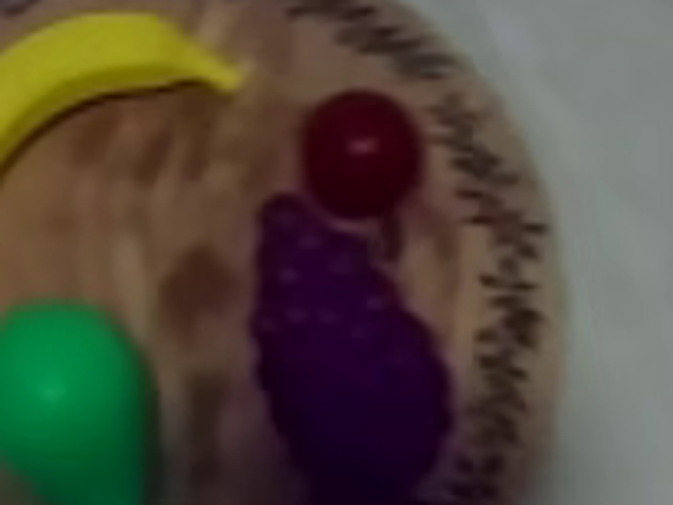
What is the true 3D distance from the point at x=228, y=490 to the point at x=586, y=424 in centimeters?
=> 13.6 cm
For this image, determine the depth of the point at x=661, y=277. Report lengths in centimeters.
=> 49.4 cm
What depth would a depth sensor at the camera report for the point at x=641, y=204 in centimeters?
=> 50.4 cm
